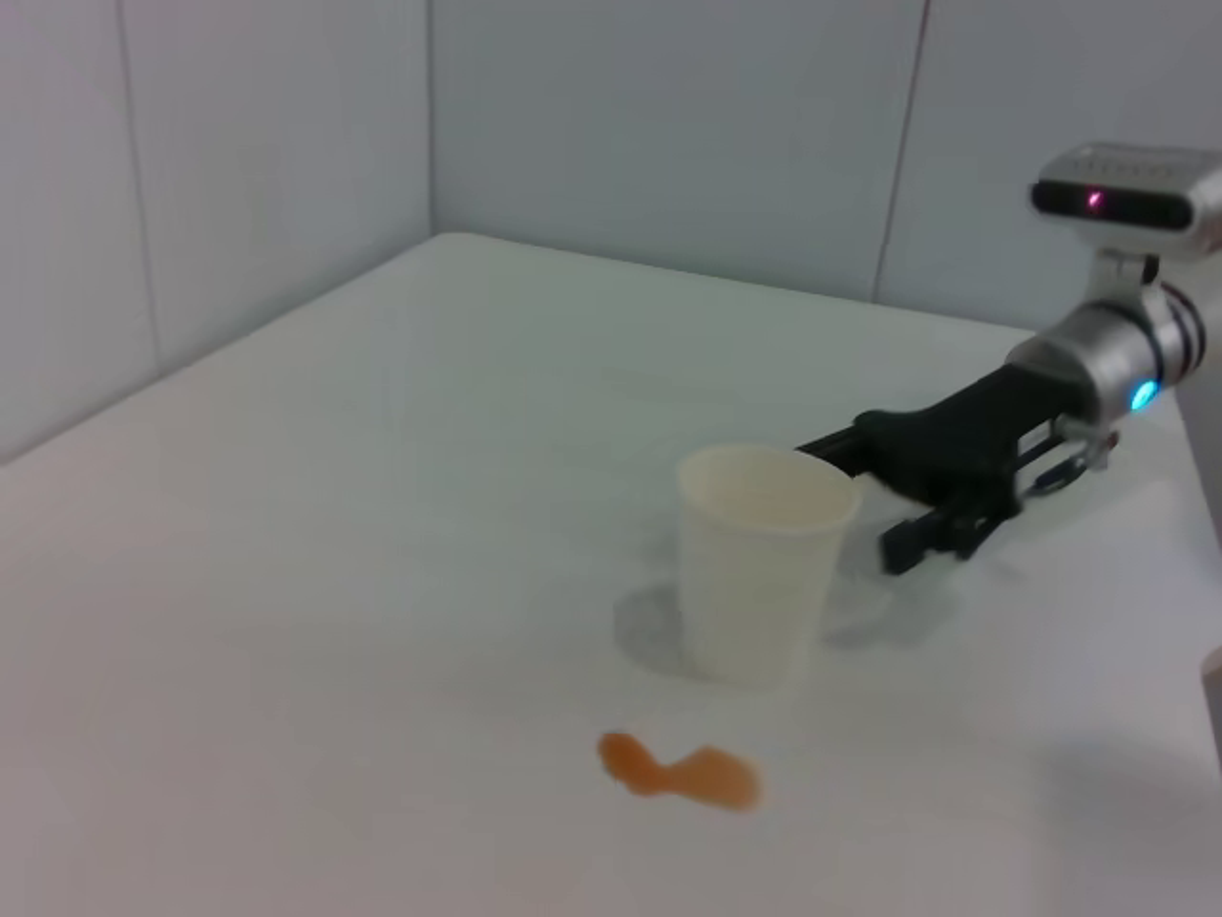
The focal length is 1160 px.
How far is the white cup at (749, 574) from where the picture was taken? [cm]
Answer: 44.3 cm
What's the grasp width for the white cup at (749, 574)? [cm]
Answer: 6.0 cm
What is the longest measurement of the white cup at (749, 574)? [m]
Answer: 0.097 m
